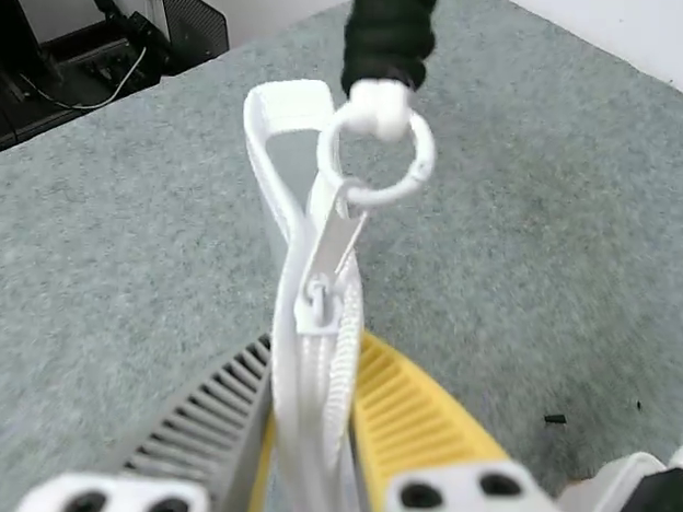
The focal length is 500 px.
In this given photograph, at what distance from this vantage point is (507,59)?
0.585 m

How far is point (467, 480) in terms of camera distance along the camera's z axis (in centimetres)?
7.7

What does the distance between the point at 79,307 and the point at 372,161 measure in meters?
0.276

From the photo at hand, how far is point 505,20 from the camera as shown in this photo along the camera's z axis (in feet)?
2.087

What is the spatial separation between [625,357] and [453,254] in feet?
0.476

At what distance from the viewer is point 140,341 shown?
1.144 ft

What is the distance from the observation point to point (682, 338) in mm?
388

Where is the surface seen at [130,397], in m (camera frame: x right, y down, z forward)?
(-0.138, 0.093, 0.326)

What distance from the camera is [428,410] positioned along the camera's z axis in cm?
9.8

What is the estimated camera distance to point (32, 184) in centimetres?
42.3

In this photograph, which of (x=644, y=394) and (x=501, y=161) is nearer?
(x=644, y=394)

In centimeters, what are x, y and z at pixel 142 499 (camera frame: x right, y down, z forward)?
(-2.8, 3.4, 7.0)

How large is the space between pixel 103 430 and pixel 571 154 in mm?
470

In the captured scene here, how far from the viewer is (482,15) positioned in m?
0.639

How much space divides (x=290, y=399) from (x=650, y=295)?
397mm

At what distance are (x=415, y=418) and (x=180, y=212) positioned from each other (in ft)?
1.178

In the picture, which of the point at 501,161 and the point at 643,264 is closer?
the point at 643,264

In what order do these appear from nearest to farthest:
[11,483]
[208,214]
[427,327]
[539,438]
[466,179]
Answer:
[11,483] → [539,438] → [427,327] → [208,214] → [466,179]

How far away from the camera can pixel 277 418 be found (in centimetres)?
10.6

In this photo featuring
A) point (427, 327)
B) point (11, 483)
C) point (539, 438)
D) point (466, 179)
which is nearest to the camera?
point (11, 483)

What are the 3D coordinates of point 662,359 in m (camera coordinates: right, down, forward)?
(0.238, 0.077, 0.376)

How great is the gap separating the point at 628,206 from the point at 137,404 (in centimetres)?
44.3

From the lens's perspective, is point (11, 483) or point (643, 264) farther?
point (643, 264)
